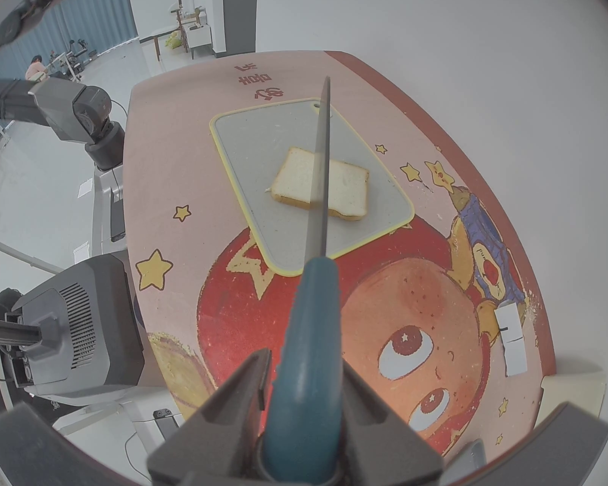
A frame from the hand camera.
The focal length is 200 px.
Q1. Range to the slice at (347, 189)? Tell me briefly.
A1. Close to 8.6 inches.

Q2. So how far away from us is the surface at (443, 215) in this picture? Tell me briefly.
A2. About 10.0 inches from the camera.

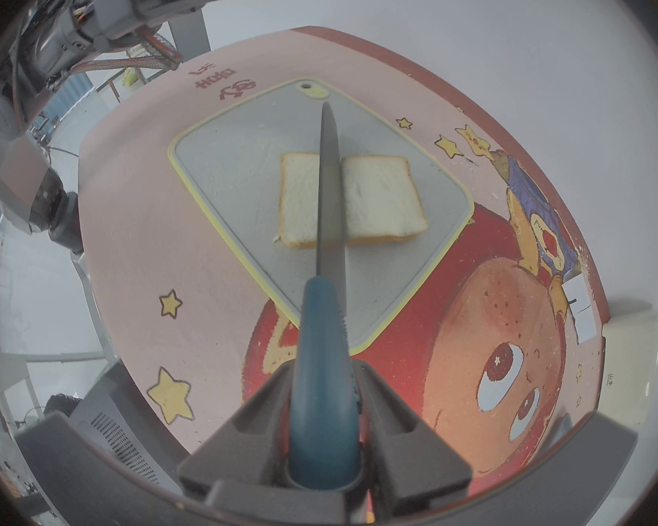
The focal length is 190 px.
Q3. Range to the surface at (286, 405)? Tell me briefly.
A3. Close to 2.4 inches.

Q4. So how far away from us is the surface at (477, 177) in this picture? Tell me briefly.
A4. About 7.2 inches from the camera.

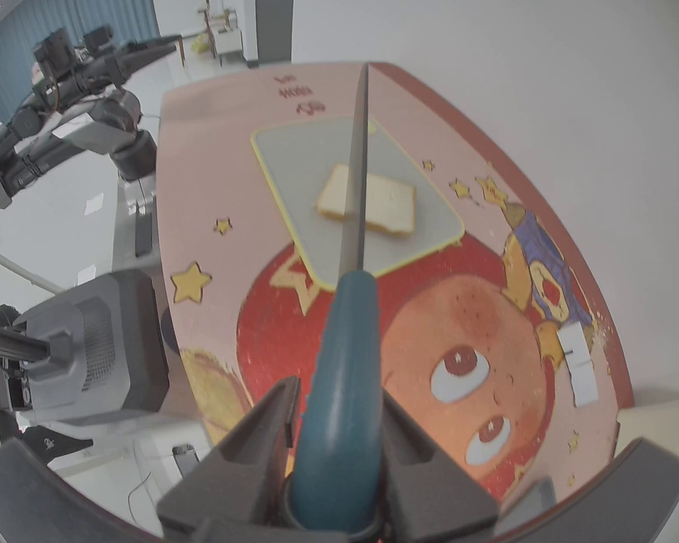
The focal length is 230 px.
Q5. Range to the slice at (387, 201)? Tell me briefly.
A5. Close to 9.5 inches.

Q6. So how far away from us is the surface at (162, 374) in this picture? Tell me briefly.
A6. About 7.4 inches from the camera.

